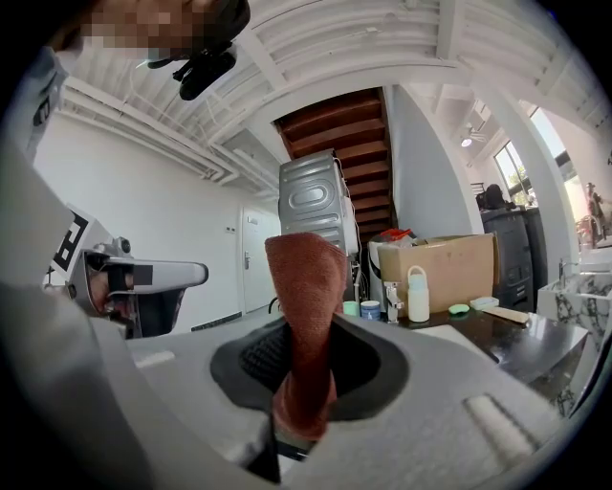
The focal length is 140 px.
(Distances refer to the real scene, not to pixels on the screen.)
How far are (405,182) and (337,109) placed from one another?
1205mm

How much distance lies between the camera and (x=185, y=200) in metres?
1.623

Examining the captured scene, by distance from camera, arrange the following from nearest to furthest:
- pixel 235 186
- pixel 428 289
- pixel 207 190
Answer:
1. pixel 428 289
2. pixel 207 190
3. pixel 235 186

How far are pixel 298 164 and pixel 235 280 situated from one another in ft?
6.887

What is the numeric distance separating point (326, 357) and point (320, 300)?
0.130ft

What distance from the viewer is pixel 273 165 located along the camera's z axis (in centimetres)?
233.1

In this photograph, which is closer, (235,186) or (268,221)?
(235,186)

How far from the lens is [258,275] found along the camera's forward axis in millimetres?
2789

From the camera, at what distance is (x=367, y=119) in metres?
1.348

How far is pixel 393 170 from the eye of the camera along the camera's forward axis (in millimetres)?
1681

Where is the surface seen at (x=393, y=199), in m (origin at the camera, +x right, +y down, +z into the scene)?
(1.317, -0.666, 2.032)

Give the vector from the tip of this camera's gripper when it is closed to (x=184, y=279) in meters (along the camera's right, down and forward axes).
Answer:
(-0.121, -0.014, 0.012)

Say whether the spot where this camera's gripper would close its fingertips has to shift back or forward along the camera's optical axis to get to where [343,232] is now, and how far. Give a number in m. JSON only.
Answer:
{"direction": "forward", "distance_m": 0.825}

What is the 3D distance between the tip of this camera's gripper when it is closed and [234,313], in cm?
261.2

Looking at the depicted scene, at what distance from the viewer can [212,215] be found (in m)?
2.020

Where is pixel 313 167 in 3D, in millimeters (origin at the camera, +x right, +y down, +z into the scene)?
(30, -591, 1062)

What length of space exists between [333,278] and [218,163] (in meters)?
2.365

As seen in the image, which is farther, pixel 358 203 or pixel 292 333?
pixel 358 203

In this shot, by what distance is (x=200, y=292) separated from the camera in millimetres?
1656

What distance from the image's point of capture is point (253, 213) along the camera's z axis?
289.0 centimetres

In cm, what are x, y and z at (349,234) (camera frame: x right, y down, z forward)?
(26.8, -4.7, 94.5)

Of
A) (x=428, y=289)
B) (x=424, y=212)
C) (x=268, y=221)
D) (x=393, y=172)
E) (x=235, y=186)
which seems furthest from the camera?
(x=268, y=221)

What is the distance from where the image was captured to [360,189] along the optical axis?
6.683 ft

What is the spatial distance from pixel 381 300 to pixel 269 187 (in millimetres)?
2663

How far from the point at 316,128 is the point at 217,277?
2.471 m

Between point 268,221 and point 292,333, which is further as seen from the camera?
point 268,221

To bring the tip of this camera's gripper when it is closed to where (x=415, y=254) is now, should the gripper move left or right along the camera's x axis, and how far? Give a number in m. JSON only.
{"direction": "right", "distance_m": 0.457}
